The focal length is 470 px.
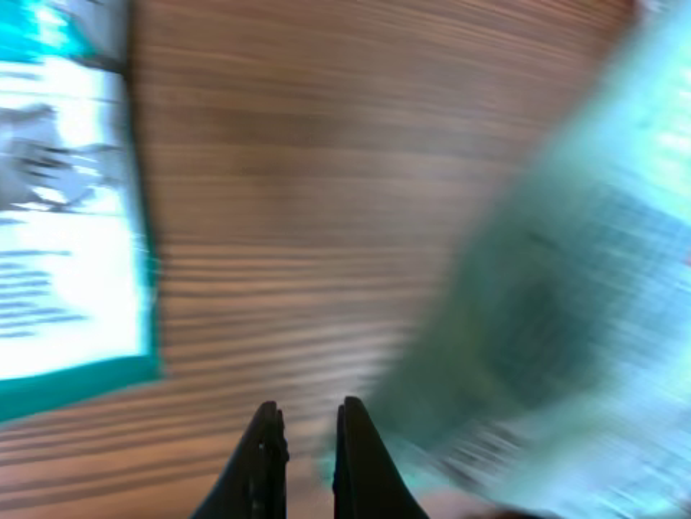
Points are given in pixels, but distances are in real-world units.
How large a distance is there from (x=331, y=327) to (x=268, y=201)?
0.246ft

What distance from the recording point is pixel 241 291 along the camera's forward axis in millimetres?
208

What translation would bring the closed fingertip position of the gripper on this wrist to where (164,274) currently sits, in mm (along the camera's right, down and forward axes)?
(-67, -28, 94)

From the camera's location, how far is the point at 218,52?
0.177 meters

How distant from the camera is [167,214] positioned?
7.21 inches

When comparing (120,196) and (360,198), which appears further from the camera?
(360,198)

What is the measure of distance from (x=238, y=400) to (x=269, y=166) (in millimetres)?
112

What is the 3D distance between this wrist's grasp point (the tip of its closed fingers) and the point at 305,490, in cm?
19.2

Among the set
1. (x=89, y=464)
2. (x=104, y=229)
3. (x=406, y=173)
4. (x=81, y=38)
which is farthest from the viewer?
(x=406, y=173)

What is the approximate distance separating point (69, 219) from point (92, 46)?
5.7cm

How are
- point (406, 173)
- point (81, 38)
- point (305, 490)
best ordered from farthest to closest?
point (305, 490) → point (406, 173) → point (81, 38)

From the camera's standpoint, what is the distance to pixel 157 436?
0.207 meters

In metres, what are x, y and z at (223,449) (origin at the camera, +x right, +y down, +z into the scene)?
(-0.060, 0.093, 0.226)

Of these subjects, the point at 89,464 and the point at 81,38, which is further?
the point at 89,464

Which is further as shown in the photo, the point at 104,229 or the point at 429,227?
the point at 429,227

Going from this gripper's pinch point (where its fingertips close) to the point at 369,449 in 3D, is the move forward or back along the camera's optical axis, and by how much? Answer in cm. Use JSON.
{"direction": "back", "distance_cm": 2.3}

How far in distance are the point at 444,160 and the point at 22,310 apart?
0.654ft

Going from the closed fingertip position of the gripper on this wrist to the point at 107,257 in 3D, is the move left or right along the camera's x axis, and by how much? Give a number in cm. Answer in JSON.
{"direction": "left", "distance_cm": 7.9}

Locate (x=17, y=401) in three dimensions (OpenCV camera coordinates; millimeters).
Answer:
(-118, 51, 159)

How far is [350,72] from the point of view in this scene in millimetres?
206

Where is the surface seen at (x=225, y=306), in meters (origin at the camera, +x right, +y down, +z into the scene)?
(-0.054, 0.021, 0.206)

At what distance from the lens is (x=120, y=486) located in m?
0.204

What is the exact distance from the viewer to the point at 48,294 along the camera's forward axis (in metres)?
0.158

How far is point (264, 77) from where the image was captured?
18.8 cm

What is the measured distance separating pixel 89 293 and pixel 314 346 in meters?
0.111

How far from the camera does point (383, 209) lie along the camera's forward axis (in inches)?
9.24

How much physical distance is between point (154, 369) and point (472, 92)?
0.661 feet
